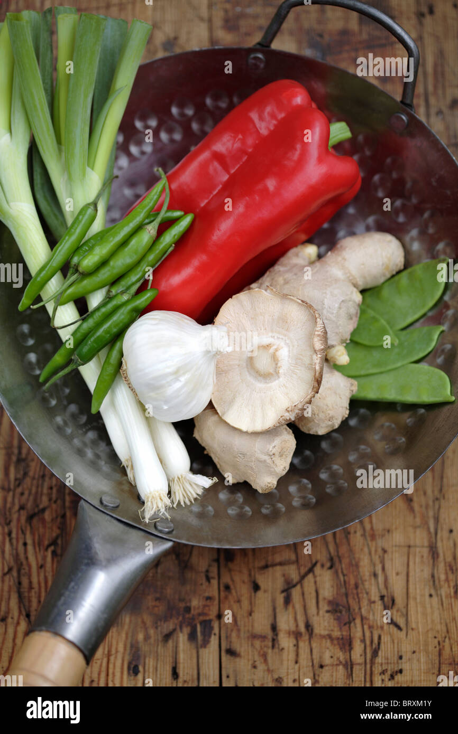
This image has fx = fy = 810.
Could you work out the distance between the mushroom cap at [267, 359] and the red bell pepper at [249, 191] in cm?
9.3
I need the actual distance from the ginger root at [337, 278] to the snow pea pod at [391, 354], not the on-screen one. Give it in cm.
5.5
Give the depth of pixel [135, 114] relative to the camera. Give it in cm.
48.2
